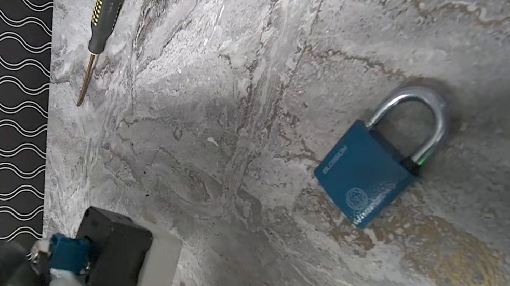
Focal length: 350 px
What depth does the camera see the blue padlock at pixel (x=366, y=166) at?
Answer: 16.1 cm
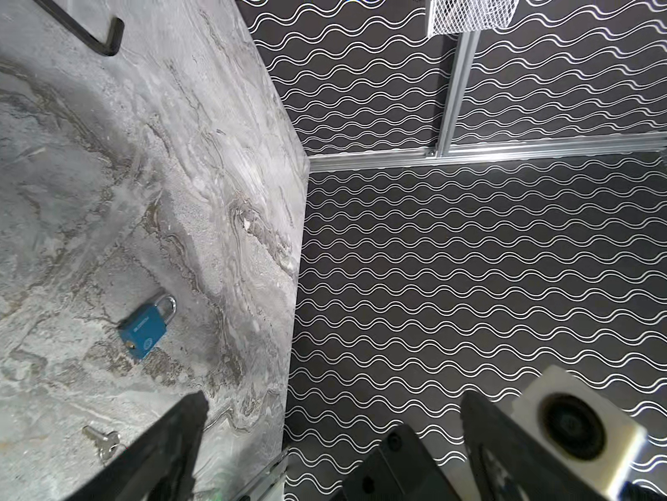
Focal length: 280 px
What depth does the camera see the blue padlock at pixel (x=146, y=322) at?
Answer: 27.6 cm
